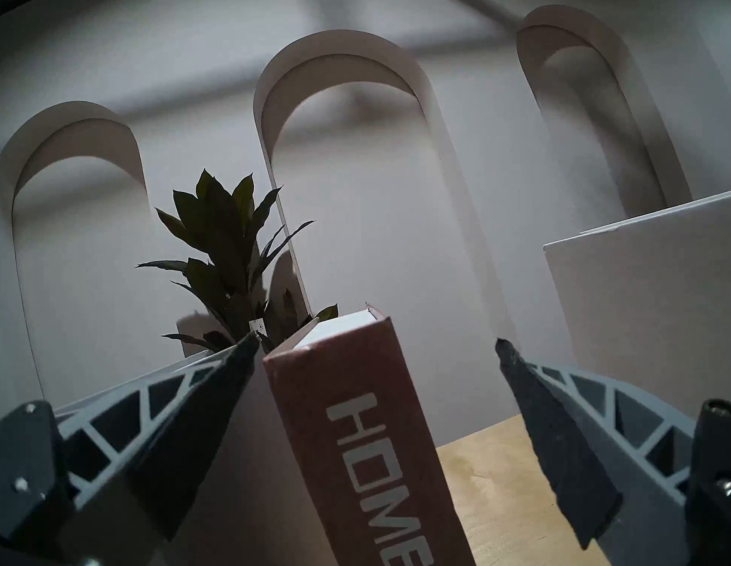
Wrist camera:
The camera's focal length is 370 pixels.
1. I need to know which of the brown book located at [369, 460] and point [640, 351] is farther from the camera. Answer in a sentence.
I think point [640, 351].
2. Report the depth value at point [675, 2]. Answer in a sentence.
It's 5.8 feet away.
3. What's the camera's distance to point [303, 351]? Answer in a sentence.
I'd estimate 0.4 feet.
